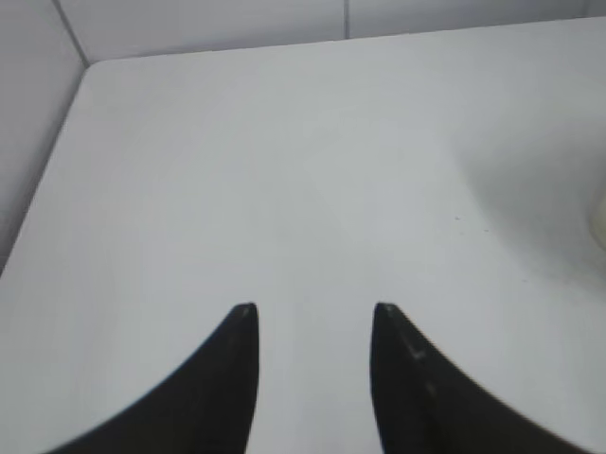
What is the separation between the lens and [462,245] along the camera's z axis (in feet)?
1.411

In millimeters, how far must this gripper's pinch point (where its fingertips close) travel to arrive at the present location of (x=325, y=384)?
251

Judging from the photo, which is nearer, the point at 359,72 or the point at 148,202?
the point at 148,202

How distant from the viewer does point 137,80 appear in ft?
2.082

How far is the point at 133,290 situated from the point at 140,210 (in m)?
0.097

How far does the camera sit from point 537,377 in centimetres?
34.8

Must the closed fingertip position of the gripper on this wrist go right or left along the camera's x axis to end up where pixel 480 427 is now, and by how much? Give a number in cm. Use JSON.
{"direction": "right", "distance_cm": 2.3}

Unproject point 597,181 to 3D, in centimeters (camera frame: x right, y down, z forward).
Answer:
(29.8, -3.1, 47.4)

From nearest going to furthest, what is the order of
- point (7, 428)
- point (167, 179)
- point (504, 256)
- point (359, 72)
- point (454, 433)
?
point (454, 433) → point (7, 428) → point (504, 256) → point (167, 179) → point (359, 72)

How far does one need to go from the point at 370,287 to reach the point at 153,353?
187 millimetres

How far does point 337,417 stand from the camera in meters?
0.336

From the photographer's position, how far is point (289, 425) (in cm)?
33.4

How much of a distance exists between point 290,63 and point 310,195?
249 millimetres

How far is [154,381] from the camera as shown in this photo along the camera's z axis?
0.361 m

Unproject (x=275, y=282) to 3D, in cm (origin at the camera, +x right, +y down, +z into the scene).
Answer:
(-2.5, 6.3, 41.3)

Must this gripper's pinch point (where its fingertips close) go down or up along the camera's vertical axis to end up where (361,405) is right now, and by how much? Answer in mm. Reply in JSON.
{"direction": "down", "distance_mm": 109}

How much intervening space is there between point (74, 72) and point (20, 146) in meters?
0.179

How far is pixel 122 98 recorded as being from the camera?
608 mm

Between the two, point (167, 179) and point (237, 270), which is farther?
point (167, 179)

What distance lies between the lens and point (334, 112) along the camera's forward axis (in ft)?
1.867

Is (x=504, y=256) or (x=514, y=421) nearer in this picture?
(x=514, y=421)

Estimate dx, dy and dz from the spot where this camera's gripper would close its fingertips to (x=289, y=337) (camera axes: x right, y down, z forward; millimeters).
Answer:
(-13, 70, 257)

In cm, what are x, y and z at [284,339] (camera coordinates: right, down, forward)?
(-1.5, 10.3, 37.7)

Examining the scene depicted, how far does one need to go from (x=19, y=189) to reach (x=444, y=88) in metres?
0.510

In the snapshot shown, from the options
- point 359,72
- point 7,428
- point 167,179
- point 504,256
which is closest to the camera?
point 7,428

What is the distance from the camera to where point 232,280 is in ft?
1.367

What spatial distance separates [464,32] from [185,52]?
409 mm
